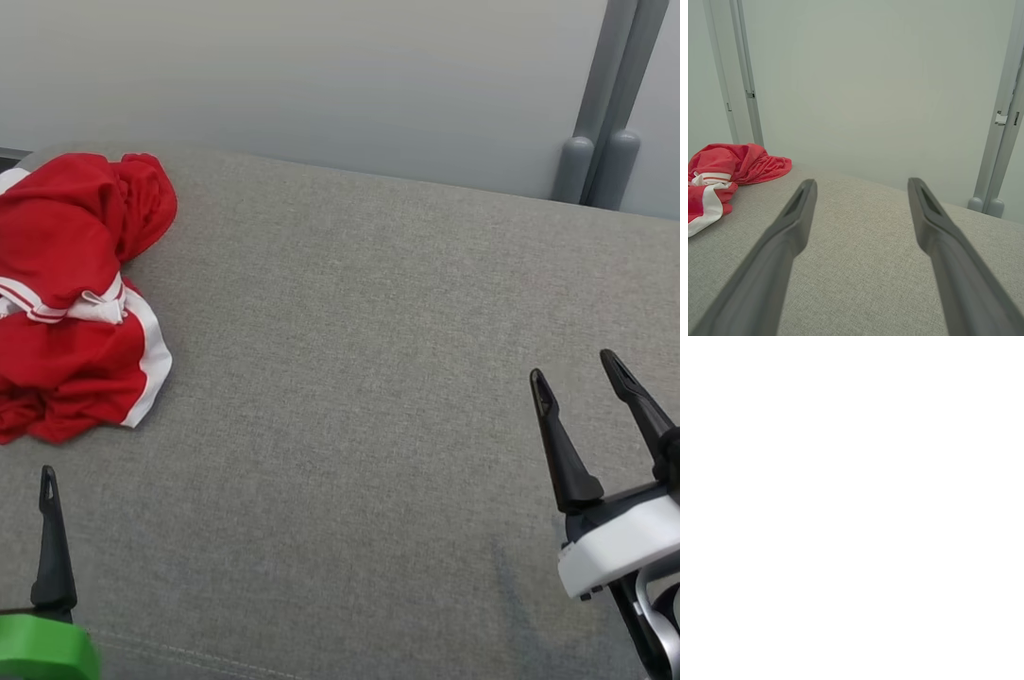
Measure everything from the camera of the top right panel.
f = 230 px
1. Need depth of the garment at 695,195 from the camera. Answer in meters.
0.329m.
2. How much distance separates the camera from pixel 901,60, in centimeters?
Estimated at 64.8cm.
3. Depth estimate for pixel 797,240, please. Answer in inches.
Maybe 3.2in.
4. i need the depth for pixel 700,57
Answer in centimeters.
It's 81.1cm away.
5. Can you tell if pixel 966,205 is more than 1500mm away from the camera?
no
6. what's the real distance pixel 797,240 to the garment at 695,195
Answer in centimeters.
I'd say 32.5cm.
